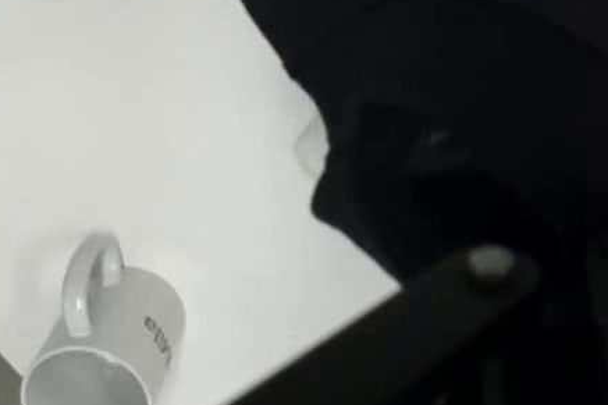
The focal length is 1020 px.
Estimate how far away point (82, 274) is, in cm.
65.8
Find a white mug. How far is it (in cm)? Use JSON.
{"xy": [103, 361], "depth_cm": 69.0}
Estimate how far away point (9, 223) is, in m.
0.70
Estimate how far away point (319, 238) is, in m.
0.70
